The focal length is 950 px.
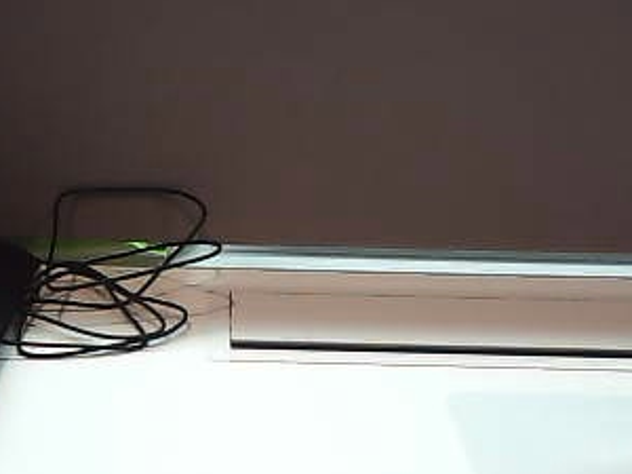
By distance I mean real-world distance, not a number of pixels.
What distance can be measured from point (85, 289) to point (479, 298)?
272mm

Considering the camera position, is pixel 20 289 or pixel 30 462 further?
pixel 20 289

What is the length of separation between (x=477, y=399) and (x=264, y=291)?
7.55 inches

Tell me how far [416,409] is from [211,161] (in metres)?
0.243

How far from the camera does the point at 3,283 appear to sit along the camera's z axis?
0.594 meters

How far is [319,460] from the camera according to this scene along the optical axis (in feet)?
1.507

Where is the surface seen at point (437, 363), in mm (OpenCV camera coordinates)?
(72, 75, 572)

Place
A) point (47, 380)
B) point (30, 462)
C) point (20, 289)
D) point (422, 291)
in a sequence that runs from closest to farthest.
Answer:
point (30, 462), point (47, 380), point (20, 289), point (422, 291)

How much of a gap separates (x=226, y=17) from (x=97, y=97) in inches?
3.95

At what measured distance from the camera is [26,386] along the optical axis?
1.677 ft

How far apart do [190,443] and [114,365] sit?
0.099m

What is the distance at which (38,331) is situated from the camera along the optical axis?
1.899ft

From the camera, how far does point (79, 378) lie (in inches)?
20.72

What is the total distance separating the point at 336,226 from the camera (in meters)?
0.686

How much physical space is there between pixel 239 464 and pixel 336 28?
1.007ft

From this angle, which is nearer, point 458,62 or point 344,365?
point 344,365

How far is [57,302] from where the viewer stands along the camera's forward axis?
62.3 cm

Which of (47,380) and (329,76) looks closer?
(47,380)

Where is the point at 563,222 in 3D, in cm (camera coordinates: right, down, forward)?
(17.2, -0.9, 69.3)

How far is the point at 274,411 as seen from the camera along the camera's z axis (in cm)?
50.3

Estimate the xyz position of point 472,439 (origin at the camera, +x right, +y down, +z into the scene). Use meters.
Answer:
(0.080, 0.103, 0.488)

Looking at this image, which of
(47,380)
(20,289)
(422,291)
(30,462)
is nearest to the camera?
(30,462)

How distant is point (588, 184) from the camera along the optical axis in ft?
2.242
